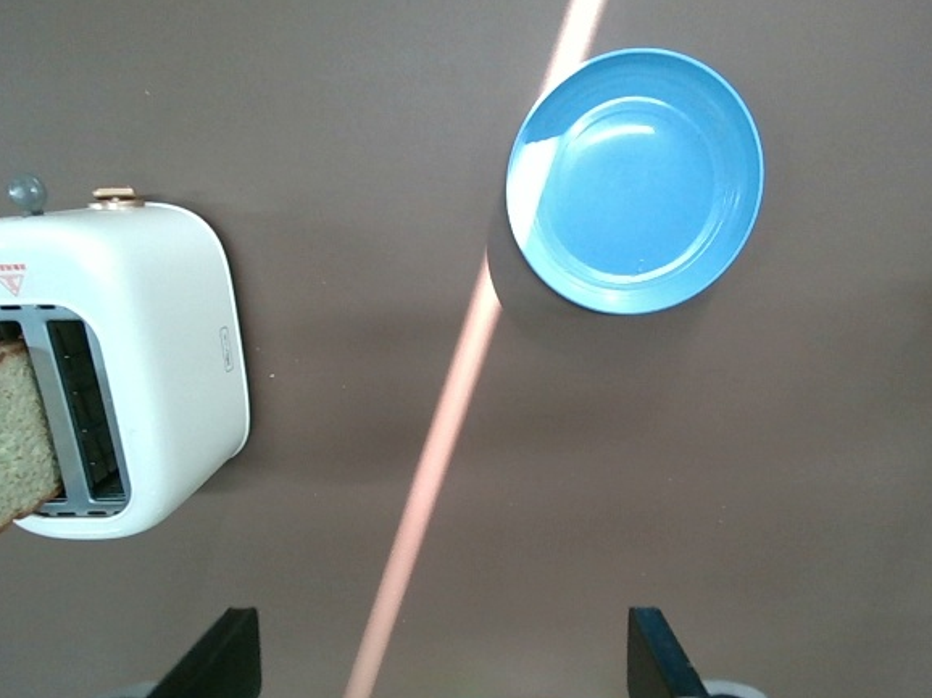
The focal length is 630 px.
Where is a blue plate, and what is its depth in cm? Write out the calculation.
Position in the image: (636, 176)
Edge pixels: (540, 277), (730, 87)
Apparent size = √((730 - 540)² + (277 - 87)²) = 269 px
Real size ≈ 19.8 cm
Distance from the camera = focal length × real size / apparent size = 630 × 19.8 / 269 = 46.4 cm
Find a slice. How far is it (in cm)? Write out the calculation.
Position in the image: (13, 477)
Edge pixels: (12, 342), (12, 521)
Apparent size = 521 - 342 = 179 px
Real size ≈ 11.4 cm
Distance from the camera = focal length × real size / apparent size = 630 × 11.4 / 179 = 40.1 cm
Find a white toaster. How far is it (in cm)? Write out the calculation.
Position in the image: (113, 289)
Edge pixels: (70, 211), (155, 522)
Apparent size = √((155 - 70)² + (522 - 211)²) = 322 px
Real size ≈ 21.5 cm
Distance from the camera = focal length × real size / apparent size = 630 × 21.5 / 322 = 42.1 cm
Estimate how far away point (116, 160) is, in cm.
51.0
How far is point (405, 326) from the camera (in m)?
0.55
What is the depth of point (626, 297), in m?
0.52
